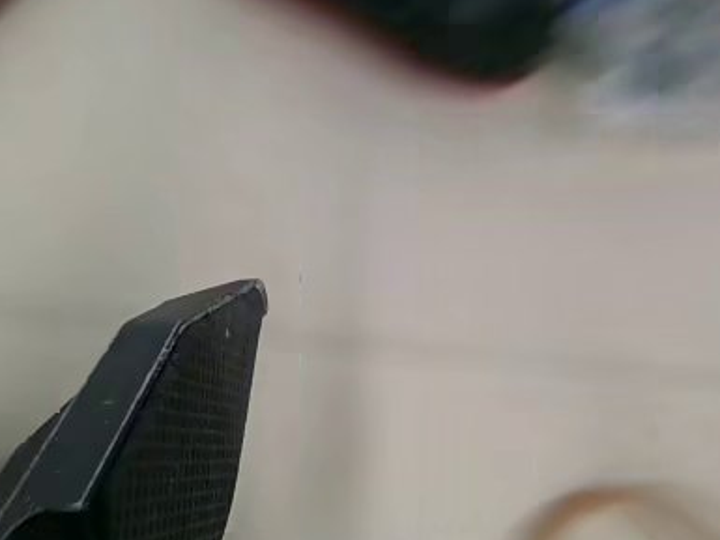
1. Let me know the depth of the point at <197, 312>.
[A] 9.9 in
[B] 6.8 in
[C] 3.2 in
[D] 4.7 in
[C]
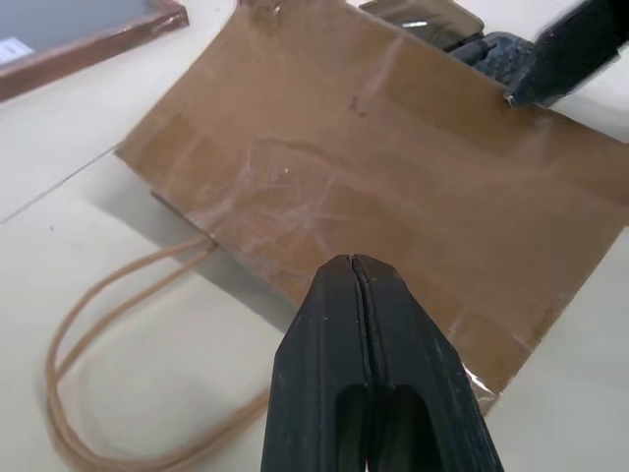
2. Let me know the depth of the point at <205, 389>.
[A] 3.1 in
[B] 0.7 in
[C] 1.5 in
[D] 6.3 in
[D]
